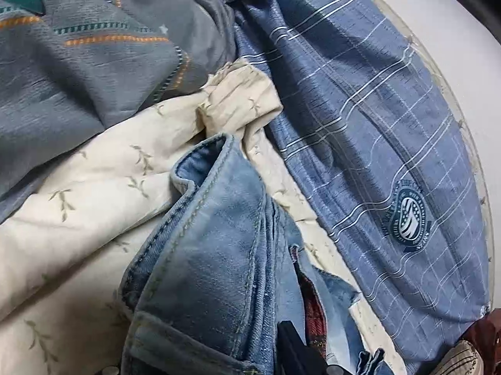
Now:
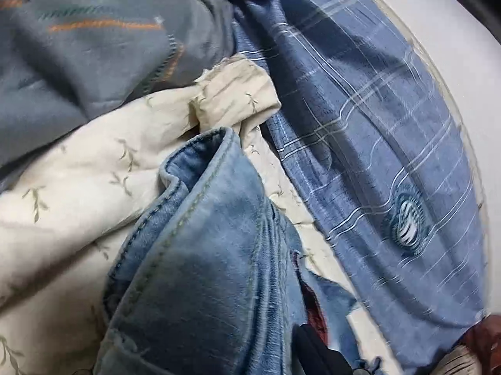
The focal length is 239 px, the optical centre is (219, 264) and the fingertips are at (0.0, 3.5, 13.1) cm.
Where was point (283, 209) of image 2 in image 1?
[286, 207]
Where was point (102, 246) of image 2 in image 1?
[122, 242]
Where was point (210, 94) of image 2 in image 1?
[215, 100]
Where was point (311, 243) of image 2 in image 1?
[315, 239]
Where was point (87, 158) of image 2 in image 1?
[106, 163]
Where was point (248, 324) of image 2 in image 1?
[248, 308]
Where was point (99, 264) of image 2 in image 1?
[120, 257]
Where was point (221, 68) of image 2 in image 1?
[225, 73]
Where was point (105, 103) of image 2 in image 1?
[120, 112]
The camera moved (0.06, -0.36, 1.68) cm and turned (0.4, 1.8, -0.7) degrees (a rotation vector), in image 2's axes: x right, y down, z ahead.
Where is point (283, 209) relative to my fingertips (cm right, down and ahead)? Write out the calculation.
In image 1: (286, 207)
Lens distortion: small
With the camera's turn undone = (286, 207) rotated by (-0.4, -1.8, 0.7) degrees = (279, 210)
Disparity in x = 279 - 283 = -4 px, too small to triangulate
Depth by eye: about 28.7 cm
Right of the camera: about 8.0 cm
Down from the camera: about -6.8 cm
Offset = (right, down, depth) - fingertips = (8.0, -6.8, 28.7) - (0.0, 3.5, 13.1) = (8.0, -10.3, 15.6) cm
Is that point where the fingertips would close? no
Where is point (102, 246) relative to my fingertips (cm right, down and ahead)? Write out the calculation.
In image 1: (122, 242)
Lens distortion: too large to triangulate
Depth by eye: about 11.9 cm
Right of the camera: about -6.4 cm
Down from the camera: about -1.0 cm
Offset = (right, down, depth) - fingertips = (-6.4, -1.0, 11.9) - (0.0, 3.5, 13.1) = (-6.4, -4.5, -1.2) cm
Is that point where the fingertips would close? no
